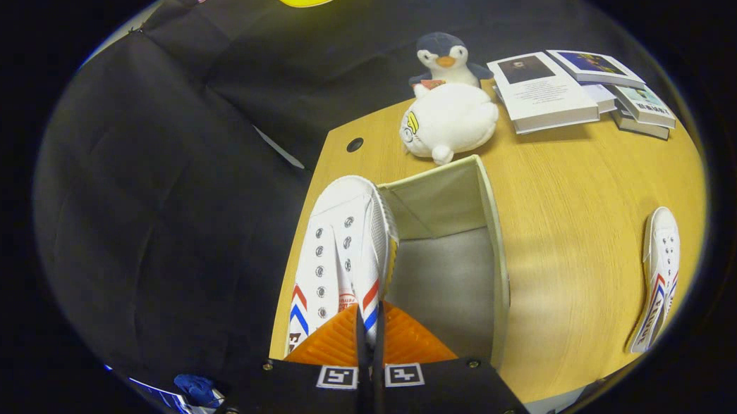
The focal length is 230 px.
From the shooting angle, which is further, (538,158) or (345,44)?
(345,44)

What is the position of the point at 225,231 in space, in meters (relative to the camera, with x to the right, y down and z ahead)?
(-0.476, 0.091, 0.661)

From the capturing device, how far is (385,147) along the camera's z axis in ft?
1.764

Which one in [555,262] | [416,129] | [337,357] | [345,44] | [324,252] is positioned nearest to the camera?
[337,357]

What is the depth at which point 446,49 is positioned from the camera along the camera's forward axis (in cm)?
31.1

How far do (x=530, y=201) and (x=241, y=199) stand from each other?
81.4 cm

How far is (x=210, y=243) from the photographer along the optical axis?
61.1 centimetres

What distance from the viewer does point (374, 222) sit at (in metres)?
0.147

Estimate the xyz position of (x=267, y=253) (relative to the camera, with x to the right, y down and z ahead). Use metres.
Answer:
(-0.372, 0.192, 0.781)

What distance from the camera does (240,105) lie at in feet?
2.340

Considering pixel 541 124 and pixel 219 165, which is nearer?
pixel 541 124

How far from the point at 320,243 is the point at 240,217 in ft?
2.246

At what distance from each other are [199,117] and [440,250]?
0.868m

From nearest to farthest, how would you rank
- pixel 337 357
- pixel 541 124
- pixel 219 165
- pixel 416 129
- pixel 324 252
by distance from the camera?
1. pixel 337 357
2. pixel 324 252
3. pixel 541 124
4. pixel 416 129
5. pixel 219 165

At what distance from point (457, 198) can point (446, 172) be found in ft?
0.172

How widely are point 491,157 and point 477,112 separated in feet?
0.309

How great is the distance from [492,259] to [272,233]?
2.471 ft

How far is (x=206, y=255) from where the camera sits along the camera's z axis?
0.593 m

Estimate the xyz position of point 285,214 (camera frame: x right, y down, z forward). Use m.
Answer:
(-0.324, 0.032, 0.868)

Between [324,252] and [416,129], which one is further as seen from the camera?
[416,129]

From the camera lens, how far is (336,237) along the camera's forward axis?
16.1 cm

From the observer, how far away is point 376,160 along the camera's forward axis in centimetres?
53.3

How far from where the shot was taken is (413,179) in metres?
0.212
